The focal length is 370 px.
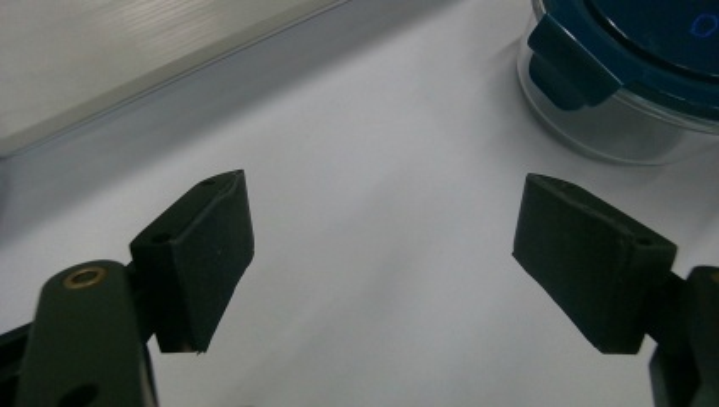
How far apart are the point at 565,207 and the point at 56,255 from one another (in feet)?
0.687

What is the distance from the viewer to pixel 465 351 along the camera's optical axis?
0.548 feet

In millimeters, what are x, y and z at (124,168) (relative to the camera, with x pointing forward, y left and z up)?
(194, 125, 19)

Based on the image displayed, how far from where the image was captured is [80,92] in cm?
20.0

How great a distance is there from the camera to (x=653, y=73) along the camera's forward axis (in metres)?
0.159

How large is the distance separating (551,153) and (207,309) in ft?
0.703

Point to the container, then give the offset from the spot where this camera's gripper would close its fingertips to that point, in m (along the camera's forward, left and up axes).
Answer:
[626, 77], offset (0.049, -0.110, 0.050)

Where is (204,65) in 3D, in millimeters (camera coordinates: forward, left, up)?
(228, 97, 86)

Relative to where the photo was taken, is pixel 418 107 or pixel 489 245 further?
pixel 418 107

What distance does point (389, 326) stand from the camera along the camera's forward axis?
0.169m

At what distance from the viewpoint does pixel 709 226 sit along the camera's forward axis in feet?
0.682

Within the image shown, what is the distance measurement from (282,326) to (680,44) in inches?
8.69

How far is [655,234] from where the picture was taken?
0.240 ft

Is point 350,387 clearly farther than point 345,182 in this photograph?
No

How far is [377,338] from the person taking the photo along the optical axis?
16.7cm

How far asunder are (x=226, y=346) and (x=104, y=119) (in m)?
0.147

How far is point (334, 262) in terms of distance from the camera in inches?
7.13

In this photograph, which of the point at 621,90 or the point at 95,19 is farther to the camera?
the point at 95,19
